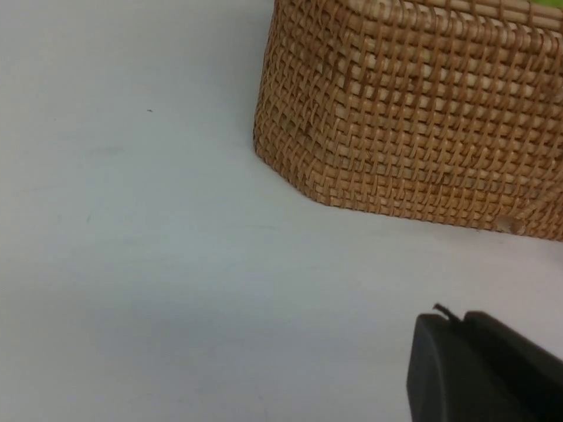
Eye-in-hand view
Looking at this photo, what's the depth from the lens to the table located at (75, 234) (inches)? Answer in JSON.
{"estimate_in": 10.6}

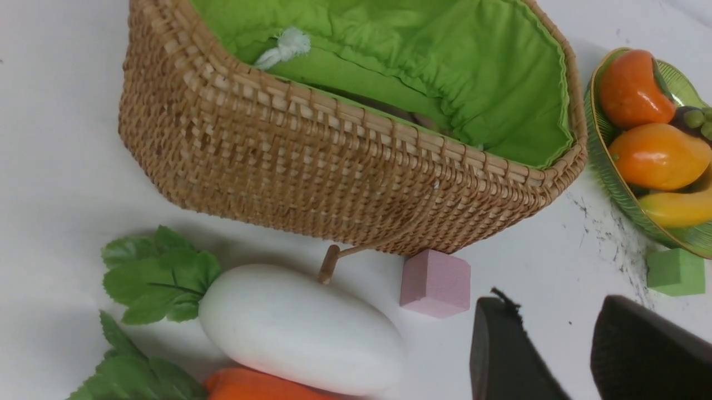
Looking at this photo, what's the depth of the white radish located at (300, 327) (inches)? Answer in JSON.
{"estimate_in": 10.6}

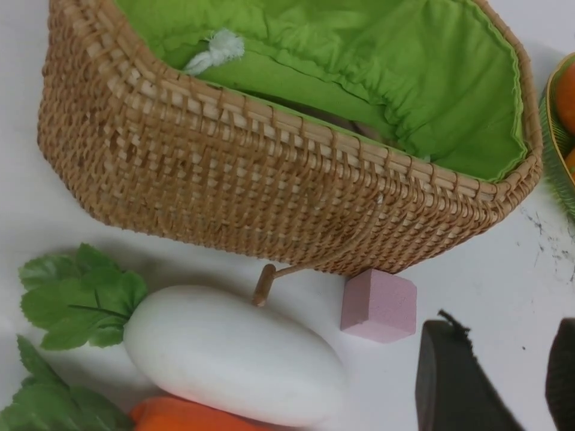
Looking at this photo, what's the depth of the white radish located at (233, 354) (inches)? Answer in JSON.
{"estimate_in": 10.6}

